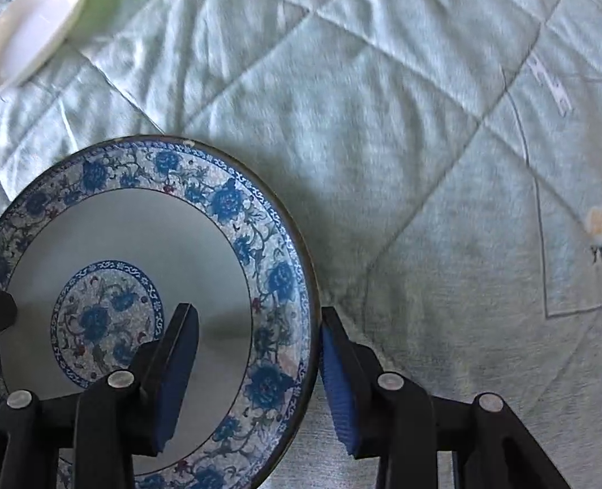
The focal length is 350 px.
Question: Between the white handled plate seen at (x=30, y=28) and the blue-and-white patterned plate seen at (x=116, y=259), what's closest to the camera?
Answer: the blue-and-white patterned plate

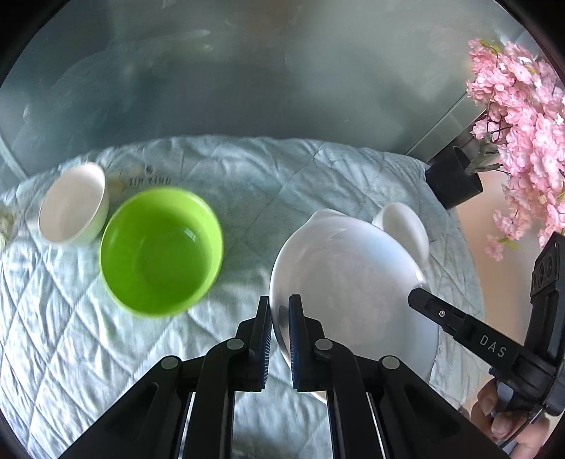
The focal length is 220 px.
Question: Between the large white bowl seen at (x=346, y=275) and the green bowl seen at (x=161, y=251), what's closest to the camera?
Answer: the large white bowl

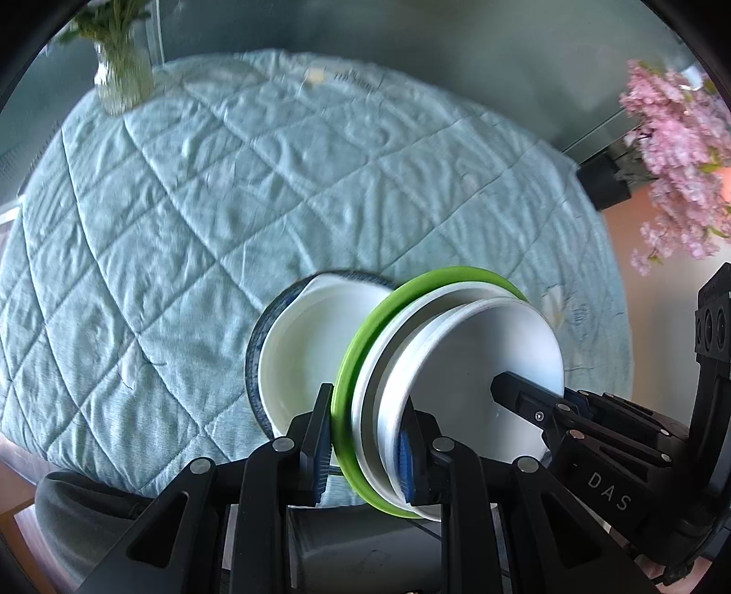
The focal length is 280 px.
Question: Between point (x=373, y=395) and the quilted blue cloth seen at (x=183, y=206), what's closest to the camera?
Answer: point (x=373, y=395)

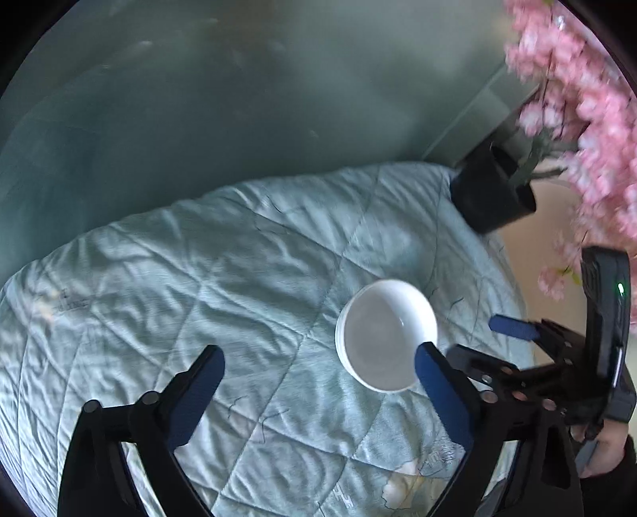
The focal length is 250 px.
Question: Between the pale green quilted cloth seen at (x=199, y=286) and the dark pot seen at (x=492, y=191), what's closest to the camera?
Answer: the pale green quilted cloth

